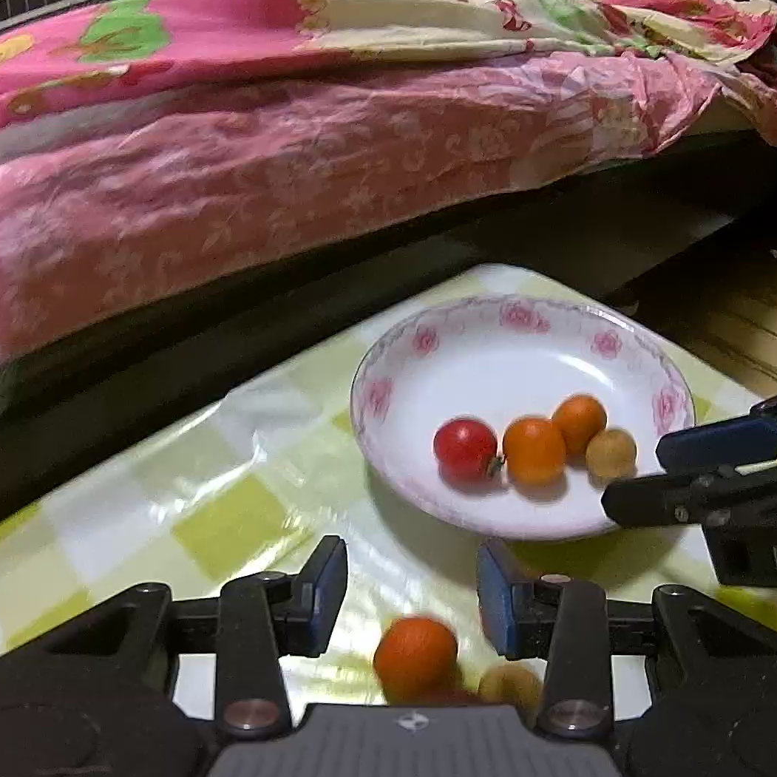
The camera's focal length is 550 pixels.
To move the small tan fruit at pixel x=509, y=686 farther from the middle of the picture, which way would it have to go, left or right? right
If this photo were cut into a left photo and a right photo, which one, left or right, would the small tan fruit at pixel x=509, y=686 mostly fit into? right
